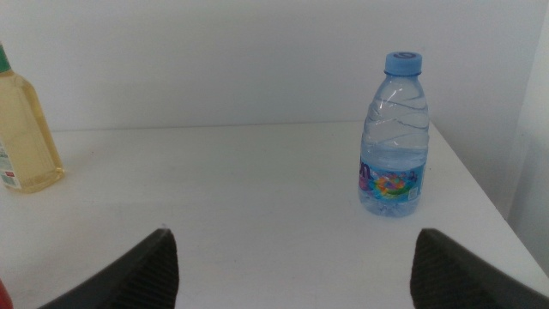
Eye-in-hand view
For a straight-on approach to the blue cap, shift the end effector ten centimetres to the right and three centimetres up.
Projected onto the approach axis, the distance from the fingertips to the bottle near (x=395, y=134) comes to twenty-five centimetres.
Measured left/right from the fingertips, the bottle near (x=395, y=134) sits eleven centimetres to the right.
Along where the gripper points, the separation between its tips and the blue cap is twenty-four centimetres.
